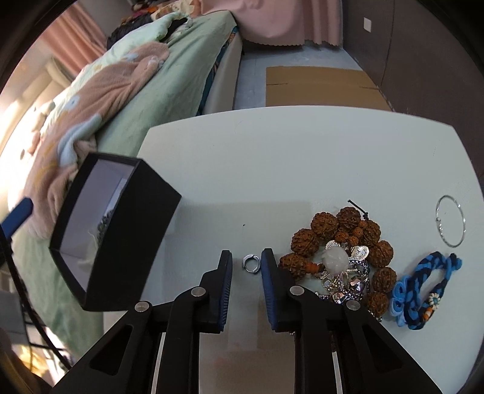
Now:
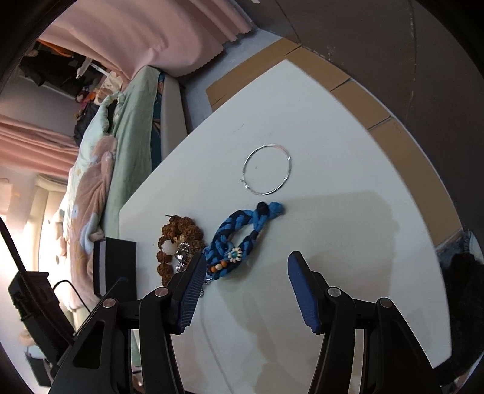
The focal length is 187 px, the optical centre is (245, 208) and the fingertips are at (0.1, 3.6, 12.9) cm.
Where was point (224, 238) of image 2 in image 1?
[425, 278]
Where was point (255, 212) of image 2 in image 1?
[449, 260]
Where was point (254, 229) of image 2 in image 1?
[446, 278]
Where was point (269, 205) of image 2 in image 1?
[457, 258]
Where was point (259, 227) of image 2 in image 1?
[449, 276]
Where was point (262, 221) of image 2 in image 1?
[452, 272]
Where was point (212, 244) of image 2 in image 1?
[409, 282]
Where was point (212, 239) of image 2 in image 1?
[411, 276]
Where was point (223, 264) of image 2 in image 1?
[430, 311]
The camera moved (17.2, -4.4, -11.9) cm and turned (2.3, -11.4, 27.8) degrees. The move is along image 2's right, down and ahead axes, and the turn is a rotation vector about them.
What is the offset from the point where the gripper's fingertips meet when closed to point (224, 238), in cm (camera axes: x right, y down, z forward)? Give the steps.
Match in image 1: (425, 278)
Lens distortion: too large to triangulate
Estimated depth ≈ 16.9 cm
Right of the camera = (x − centre x) × depth ÷ focal length = (224 − 245) × 16.9 ÷ 187 = -1.9 cm
Down from the camera = (y − centre y) × depth ÷ focal length = (238 − 208) × 16.9 ÷ 187 = 2.7 cm
Offset = (right, down, depth) − fingertips = (-1.9, 2.7, 16.9) − (0.1, 3.6, 12.9) = (-2.0, -0.9, 4.0) cm
Would the fingertips close on that exact spot? no
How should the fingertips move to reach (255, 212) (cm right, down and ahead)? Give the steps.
Match in image 1: (449, 260)
Lens distortion: too large to triangulate
Estimated depth ≈ 15.8 cm
Right of the camera = (x − centre x) × depth ÷ focal length = (255 − 245) × 15.8 ÷ 187 = 0.8 cm
Down from the camera = (y − centre y) × depth ÷ focal length = (212 − 208) × 15.8 ÷ 187 = 0.3 cm
Offset = (right, down, depth) − fingertips = (0.8, 0.3, 15.8) − (0.1, 3.6, 12.9) = (0.7, -3.3, 2.9) cm
Would the fingertips close on that exact spot? no
